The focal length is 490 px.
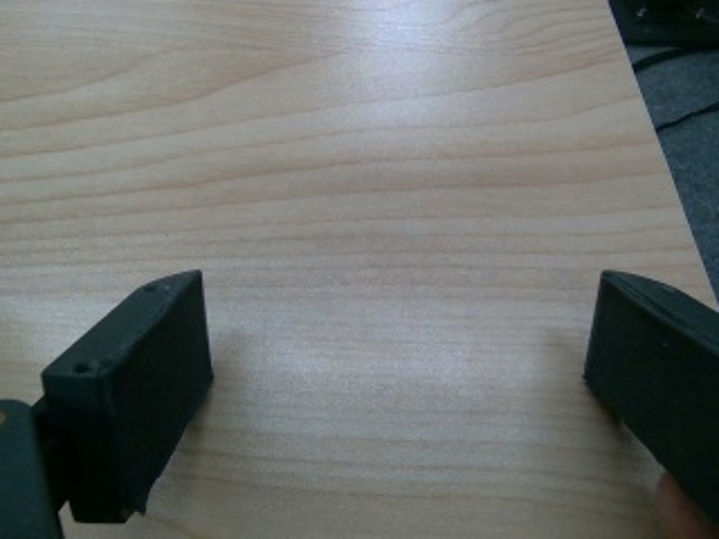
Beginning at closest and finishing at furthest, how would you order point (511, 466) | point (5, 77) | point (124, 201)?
point (511, 466) < point (124, 201) < point (5, 77)

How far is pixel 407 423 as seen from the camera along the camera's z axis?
9.8 centimetres

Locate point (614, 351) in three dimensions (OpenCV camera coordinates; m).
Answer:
(0.044, 0.014, 0.085)

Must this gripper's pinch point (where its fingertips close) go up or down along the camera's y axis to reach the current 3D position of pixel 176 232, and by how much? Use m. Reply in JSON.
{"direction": "up", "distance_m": 0.018}

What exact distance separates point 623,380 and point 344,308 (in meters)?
0.056

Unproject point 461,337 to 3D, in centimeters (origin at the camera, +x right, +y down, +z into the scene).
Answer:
(2.2, 1.5, 10.7)

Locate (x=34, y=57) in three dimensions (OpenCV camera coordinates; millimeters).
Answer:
(-101, -66, 150)

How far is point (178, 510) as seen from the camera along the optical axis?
0.090 m

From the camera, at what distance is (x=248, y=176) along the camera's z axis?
0.420 ft

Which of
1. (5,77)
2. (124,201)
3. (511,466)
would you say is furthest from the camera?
(5,77)

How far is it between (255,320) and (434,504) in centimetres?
5.3

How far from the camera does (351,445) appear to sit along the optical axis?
9.6cm

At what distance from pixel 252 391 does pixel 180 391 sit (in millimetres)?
27

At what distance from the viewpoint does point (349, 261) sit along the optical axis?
11.6cm

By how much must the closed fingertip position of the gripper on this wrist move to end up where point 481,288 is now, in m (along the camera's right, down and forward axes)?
(0.020, -0.004, 0.000)

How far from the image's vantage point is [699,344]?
69 millimetres

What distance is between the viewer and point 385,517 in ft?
0.294

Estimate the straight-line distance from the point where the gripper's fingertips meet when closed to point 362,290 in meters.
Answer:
0.009

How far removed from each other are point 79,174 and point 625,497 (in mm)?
146

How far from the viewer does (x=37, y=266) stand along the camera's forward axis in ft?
0.376

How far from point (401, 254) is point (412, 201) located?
16mm

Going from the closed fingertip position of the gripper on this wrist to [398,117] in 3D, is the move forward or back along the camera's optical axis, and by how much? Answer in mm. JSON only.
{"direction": "forward", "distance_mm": 26}

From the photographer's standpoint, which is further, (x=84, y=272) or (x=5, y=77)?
(x=5, y=77)

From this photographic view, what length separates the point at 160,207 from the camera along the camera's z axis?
0.123 metres

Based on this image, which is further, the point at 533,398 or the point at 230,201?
the point at 230,201

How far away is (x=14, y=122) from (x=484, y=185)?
13.2cm

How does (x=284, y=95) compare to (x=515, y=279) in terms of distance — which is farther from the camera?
(x=284, y=95)
